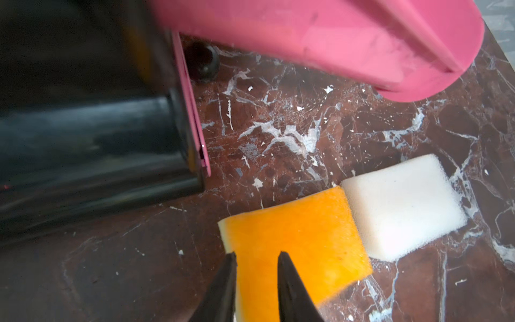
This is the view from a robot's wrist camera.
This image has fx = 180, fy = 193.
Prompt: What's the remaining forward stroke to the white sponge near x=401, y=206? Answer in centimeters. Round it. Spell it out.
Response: Seven centimetres

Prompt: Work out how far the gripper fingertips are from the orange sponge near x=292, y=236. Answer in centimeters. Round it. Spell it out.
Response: Five centimetres

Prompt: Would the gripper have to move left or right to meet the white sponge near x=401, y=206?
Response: Right

